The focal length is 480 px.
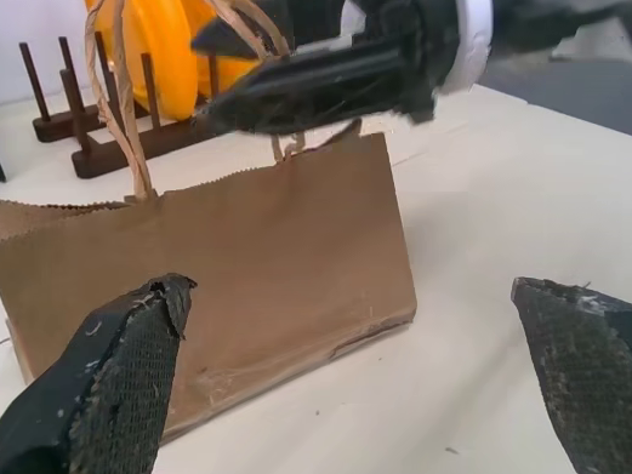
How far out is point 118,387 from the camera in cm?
6.7

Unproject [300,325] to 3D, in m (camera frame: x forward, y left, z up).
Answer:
(0.260, 0.008, -0.048)

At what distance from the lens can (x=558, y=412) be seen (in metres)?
0.085

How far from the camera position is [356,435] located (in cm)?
24.3

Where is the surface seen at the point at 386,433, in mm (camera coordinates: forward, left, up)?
(245, -36, -101)

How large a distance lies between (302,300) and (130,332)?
0.603ft

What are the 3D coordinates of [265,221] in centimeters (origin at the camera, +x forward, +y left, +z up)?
(23.0, 2.4, 0.7)

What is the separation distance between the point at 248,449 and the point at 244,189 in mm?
128

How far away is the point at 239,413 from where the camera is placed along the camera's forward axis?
25.1cm

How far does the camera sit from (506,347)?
0.973ft

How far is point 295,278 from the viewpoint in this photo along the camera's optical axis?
248mm

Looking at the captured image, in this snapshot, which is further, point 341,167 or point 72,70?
point 72,70

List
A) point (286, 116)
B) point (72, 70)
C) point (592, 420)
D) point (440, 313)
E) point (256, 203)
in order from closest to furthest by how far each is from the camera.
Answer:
point (592, 420), point (286, 116), point (256, 203), point (440, 313), point (72, 70)

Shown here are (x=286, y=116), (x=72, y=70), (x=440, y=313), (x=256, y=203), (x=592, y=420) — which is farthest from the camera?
(x=72, y=70)

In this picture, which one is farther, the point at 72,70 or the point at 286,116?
the point at 72,70

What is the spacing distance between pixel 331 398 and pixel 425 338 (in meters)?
0.075

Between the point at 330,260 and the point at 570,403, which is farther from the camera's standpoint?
the point at 330,260

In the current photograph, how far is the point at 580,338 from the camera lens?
3.10 inches

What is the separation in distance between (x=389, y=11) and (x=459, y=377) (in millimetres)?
198

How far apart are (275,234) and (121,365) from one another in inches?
6.61

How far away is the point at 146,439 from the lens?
0.250ft

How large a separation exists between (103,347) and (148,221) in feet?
0.458

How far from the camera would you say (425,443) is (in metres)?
0.242
